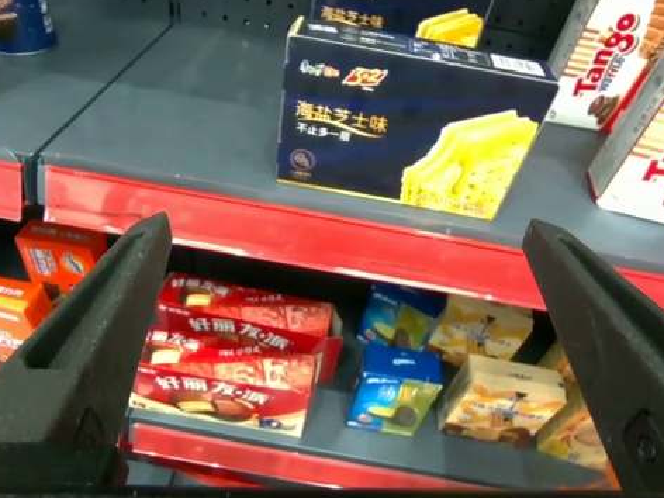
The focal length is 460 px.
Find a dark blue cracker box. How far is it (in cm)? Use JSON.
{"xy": [400, 377], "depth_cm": 47.3}
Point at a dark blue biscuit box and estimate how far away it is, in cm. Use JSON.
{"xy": [412, 113], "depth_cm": 24.9}
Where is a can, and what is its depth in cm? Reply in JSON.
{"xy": [9, 13], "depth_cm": 35.2}
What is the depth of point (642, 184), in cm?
30.4
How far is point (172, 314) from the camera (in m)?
0.510
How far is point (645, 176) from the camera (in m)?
0.300
